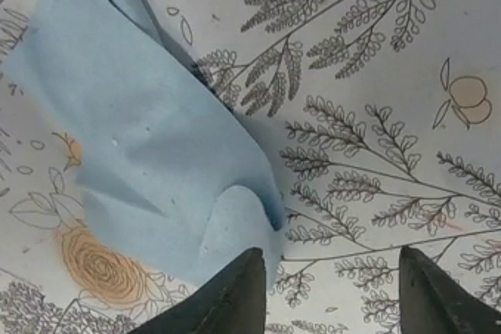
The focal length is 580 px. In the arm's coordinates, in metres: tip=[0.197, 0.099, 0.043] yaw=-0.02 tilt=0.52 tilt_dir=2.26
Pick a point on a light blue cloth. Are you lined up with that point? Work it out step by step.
Light blue cloth: pixel (176, 181)
Spot straight below the gripper: (368, 204)
Gap right in the image ≈ -0.059 m
Gap up in the image ≈ 0.006 m
Image right, in the arm's axes = (cos(yaw), sin(yaw)) = (cos(-0.02), sin(-0.02)) = (1.000, -0.020)
Image up, in the arm's axes = (-sin(yaw), cos(yaw)) = (0.020, 1.000)
Move = gap right × image right + gap up × image up = -0.059 × (1.000, -0.020) + 0.006 × (0.020, 1.000) = (-0.059, 0.007) m
New position = tip + move = (0.197, 0.099) + (-0.059, 0.007) = (0.138, 0.106) m
Distance to move = √((-0.059)² + 0.007²) = 0.059 m
Lined up (within 0.02 m)? 0.059 ≥ 0.02, so no
